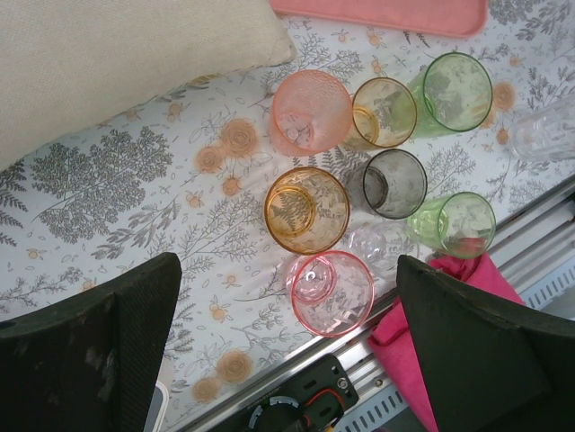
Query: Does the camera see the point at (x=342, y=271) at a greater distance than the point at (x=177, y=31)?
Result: Yes.
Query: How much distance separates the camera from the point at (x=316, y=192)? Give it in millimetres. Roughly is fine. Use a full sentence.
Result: The point at (x=316, y=192) has a depth from the camera of 407 millimetres.
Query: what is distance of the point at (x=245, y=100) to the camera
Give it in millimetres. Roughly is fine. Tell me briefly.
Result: The point at (x=245, y=100) is at a depth of 411 millimetres.
